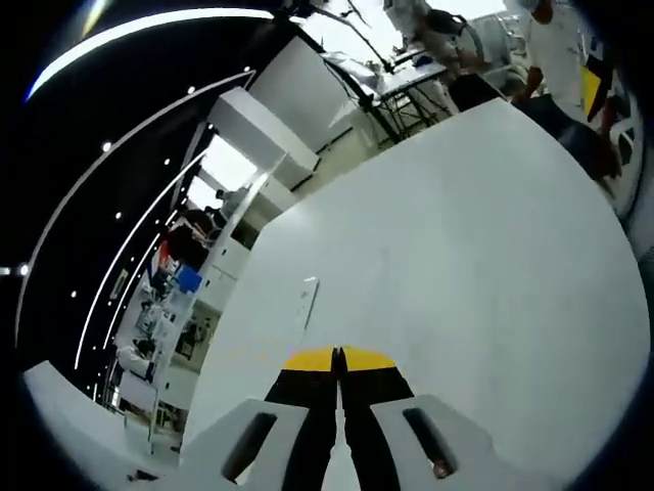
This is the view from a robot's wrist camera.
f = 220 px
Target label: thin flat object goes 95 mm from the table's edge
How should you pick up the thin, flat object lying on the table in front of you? Come down slowly with the jaws on either side of its narrow width and close gently, so you don't press hard into the tabletop.
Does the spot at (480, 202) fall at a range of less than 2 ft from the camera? yes
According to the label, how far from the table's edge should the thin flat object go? The label says it should go 95 mm from the table's edge.
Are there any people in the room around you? Yes, there are people in the background.
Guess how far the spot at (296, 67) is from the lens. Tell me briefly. About 10.9 ft from the camera.
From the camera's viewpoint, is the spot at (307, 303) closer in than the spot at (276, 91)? yes
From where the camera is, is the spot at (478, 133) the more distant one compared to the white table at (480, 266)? yes
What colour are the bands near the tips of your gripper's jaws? They are yellow.
